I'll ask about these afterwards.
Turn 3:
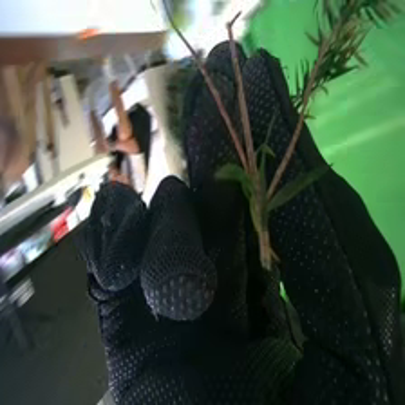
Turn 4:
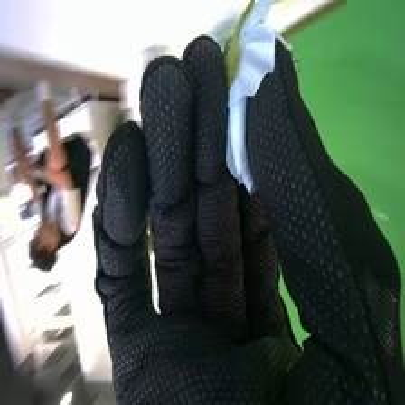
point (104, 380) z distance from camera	3305 mm.
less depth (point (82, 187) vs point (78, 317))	Point (82, 187).
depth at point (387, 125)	968 mm.
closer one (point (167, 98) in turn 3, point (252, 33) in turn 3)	Point (252, 33) in turn 3.
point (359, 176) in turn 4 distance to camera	1042 mm.
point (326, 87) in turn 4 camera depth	1039 mm.
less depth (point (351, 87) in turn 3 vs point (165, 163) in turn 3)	Point (351, 87) in turn 3.
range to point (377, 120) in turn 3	1038 mm.
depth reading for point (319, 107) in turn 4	1066 mm.
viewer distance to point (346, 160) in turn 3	1146 mm.
